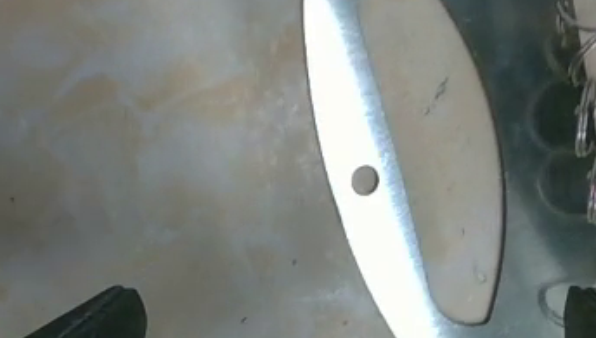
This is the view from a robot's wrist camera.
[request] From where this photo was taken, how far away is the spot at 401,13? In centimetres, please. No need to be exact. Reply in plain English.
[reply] That's 19cm.
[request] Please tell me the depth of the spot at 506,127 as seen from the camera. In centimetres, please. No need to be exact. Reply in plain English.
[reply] Somewhere near 20cm.
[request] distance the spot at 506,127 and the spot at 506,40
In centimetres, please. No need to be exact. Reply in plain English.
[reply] Roughly 2cm in a straight line.
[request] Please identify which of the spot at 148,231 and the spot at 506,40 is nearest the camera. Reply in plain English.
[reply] Pretty sure it's the spot at 148,231.
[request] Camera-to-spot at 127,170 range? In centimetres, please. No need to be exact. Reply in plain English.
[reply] Estimated at 17cm.
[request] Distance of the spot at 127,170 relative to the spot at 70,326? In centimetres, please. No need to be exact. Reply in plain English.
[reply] I'd say 5cm.
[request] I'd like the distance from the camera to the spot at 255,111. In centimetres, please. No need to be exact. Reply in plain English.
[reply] The spot at 255,111 sits about 18cm away.
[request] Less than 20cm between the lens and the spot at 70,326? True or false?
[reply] True
